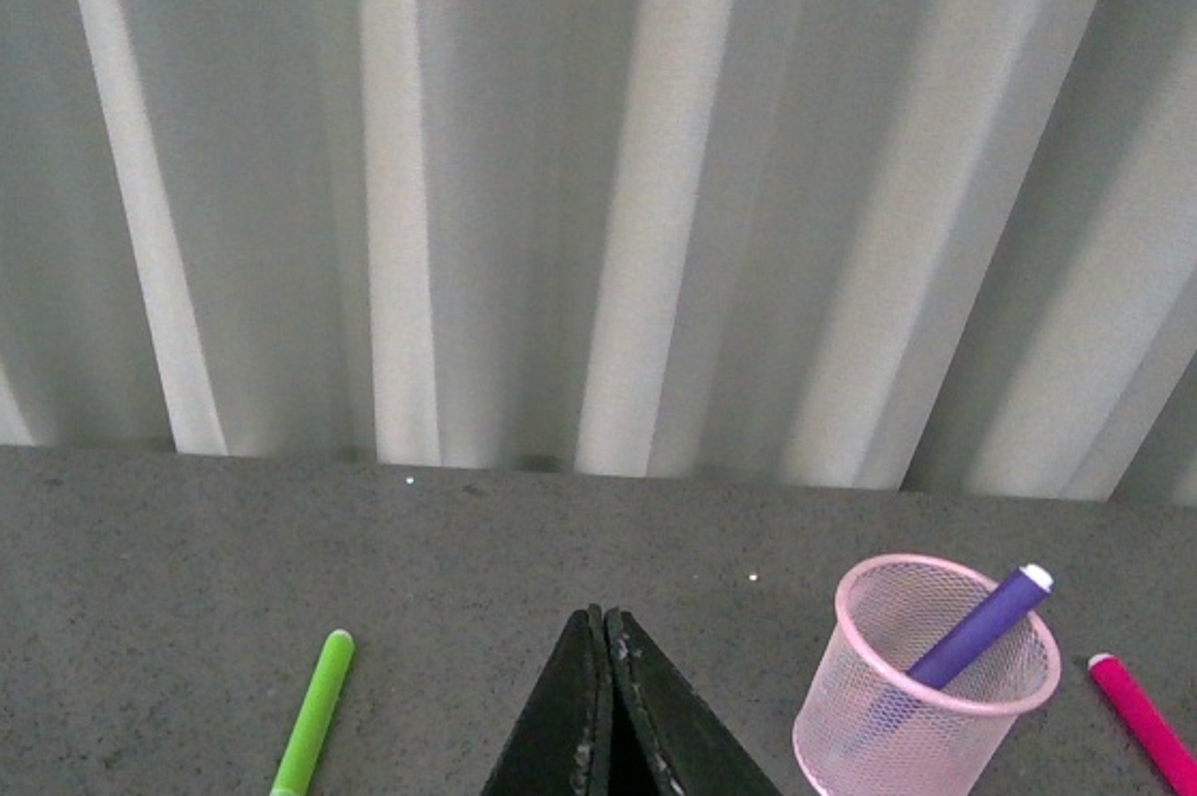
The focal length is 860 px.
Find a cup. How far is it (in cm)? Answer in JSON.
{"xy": [894, 749], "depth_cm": 35.6}
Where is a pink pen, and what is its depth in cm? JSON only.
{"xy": [1108, 675], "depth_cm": 46.4}
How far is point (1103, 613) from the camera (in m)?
0.524
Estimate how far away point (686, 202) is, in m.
0.487
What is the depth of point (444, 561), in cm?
52.7
